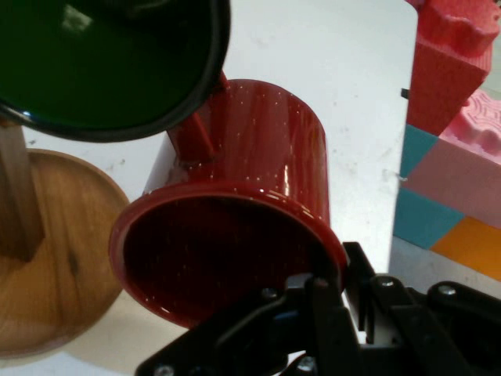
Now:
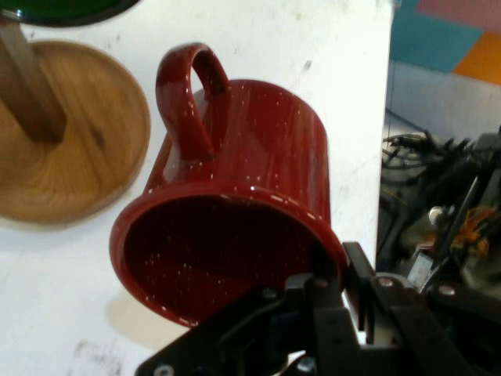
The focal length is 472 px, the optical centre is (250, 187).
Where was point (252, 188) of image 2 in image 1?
moved
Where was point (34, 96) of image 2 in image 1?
[15, 208]
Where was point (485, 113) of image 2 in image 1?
hidden
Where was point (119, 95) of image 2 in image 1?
[109, 220]
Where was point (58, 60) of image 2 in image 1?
[53, 173]
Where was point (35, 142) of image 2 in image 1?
[1, 257]
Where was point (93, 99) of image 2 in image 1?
[79, 220]
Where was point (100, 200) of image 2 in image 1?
[56, 338]
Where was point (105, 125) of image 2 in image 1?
[85, 250]
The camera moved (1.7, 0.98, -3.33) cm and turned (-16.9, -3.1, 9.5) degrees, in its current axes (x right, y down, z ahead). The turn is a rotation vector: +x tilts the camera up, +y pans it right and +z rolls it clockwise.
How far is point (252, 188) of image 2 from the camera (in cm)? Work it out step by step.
Match in image 1: it moved, so can't triangulate
Estimated depth ≈ 14.8 cm
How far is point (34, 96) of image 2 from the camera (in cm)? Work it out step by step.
Match in image 1: (15, 208)
Lens distortion: small
With the camera's turn undone = (15, 208) rotated by (16.9, 3.1, -9.5) degrees = (37, 105)
Parallax in y = 105 − 96 = 9 px, too small to triangulate
Estimated depth ≈ 28.7 cm
